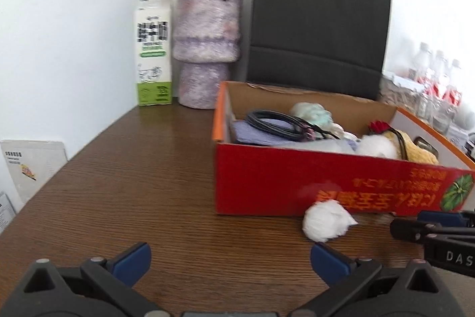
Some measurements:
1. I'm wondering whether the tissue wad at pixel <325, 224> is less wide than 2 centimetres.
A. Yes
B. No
B
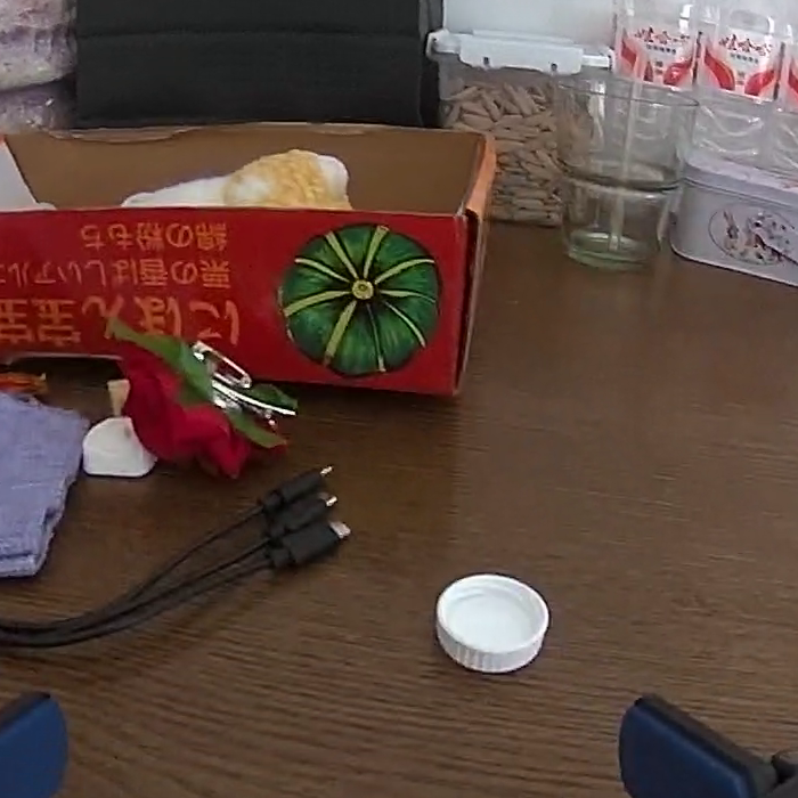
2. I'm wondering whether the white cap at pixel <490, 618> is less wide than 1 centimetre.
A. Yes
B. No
B
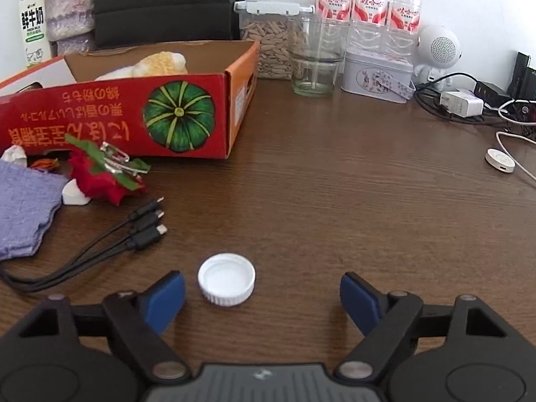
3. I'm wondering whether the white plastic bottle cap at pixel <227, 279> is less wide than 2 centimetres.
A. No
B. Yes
A
